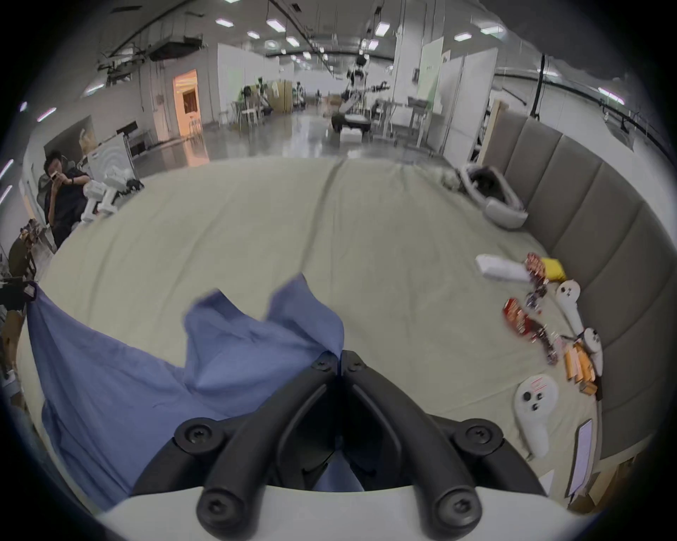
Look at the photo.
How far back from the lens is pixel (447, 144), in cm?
237.6 cm

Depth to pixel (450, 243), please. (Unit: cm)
35.9 cm

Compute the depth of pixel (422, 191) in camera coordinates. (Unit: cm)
50.5 cm

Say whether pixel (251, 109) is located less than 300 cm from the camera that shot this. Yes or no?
no

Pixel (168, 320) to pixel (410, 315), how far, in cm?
33.9 cm

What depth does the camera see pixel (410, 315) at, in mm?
252 mm

